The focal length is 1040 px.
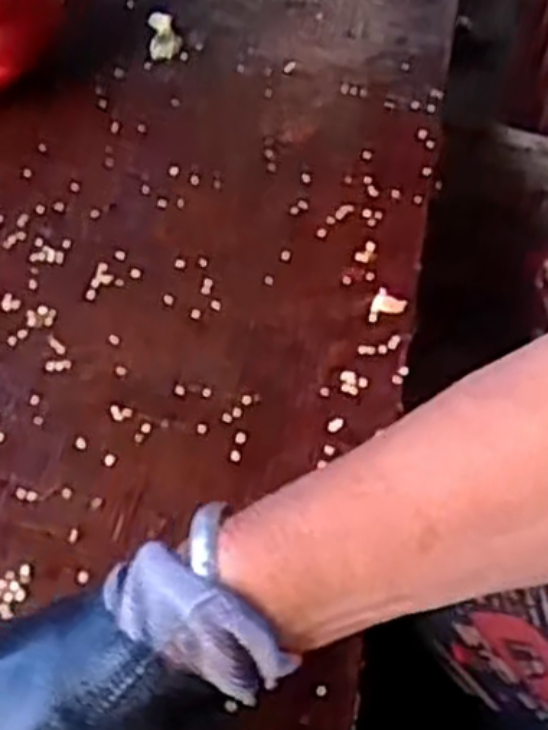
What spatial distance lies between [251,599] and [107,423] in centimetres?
19.7

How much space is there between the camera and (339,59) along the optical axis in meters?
0.70

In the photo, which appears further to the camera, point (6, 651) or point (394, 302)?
point (394, 302)

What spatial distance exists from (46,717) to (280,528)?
0.09 metres

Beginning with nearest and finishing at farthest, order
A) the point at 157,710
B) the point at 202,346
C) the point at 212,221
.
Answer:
the point at 157,710 < the point at 202,346 < the point at 212,221

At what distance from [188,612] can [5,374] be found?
0.774ft

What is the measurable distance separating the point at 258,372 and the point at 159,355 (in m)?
0.05

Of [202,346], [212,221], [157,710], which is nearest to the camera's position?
[157,710]

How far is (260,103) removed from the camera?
661 mm

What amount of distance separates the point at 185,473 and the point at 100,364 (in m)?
0.08

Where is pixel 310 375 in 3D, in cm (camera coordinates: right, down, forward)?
(1.8, 0.5, 51.8)

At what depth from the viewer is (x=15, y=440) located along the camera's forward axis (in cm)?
47.5

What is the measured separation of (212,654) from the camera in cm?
30.4

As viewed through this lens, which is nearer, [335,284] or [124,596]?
[124,596]

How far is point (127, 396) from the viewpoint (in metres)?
0.50

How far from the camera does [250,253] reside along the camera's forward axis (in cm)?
56.8

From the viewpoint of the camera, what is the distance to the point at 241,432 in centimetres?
49.1

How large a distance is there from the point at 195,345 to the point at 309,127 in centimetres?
19.0

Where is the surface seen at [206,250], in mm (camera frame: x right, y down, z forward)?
(-36, -62, 563)

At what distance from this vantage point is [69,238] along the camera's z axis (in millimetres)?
566

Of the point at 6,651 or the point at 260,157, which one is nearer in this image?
the point at 6,651

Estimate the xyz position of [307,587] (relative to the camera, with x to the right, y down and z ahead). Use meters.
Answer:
(0.010, 0.067, 0.311)

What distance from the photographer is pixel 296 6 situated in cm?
73.3
